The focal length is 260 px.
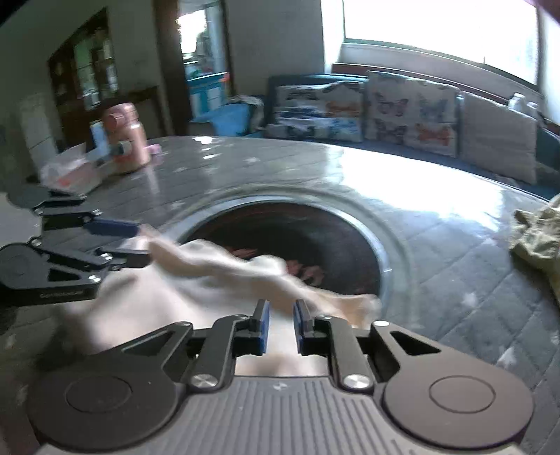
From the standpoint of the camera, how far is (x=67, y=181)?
0.389 metres

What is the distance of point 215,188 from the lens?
389mm

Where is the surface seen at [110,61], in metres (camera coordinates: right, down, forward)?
(-2.206, -2.328, 2.185)

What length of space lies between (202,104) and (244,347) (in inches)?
139.58

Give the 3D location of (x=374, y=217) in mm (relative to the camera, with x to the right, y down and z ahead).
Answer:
(117, -30, 309)

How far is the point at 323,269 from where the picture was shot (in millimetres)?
255

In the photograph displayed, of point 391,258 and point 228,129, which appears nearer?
point 391,258

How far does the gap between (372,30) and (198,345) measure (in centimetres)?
276.2

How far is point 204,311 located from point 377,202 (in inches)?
10.18

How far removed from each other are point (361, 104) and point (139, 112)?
7.832ft

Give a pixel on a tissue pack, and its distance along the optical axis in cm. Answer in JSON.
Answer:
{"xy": [70, 172], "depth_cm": 40.1}

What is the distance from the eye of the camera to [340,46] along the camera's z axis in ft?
6.076

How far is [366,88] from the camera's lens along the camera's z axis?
139.5 centimetres

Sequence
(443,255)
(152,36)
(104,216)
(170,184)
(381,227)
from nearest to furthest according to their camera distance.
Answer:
(443,255)
(381,227)
(104,216)
(170,184)
(152,36)

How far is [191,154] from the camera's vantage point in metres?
0.520

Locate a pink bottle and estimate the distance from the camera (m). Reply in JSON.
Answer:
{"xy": [125, 138], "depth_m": 0.441}

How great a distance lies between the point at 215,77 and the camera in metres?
2.974

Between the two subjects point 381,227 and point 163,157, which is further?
point 163,157

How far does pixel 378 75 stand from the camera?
131.6cm
